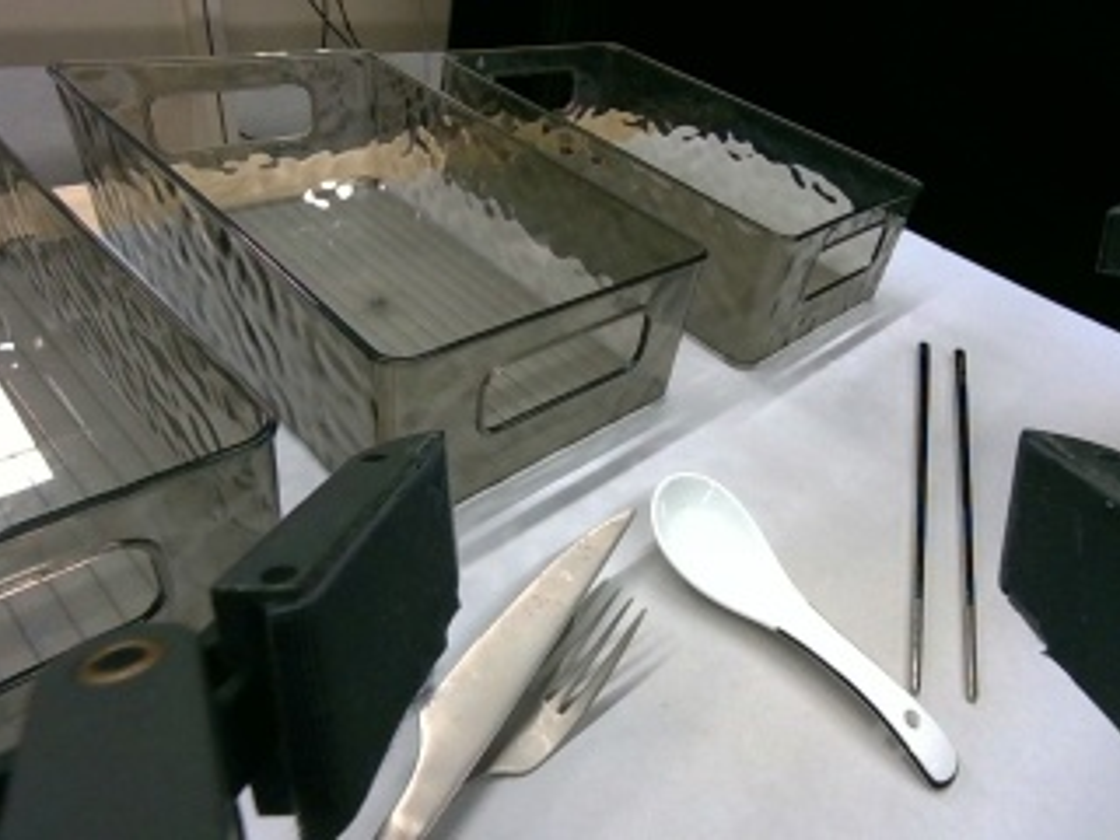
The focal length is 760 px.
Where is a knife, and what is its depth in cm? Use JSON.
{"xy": [474, 701], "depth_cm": 20.9}
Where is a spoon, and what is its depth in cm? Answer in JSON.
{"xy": [712, 537], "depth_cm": 28.2}
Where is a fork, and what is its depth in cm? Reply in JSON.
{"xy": [572, 677], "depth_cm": 23.9}
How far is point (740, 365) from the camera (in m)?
0.397
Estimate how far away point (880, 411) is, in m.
0.392
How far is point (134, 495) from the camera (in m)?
0.167
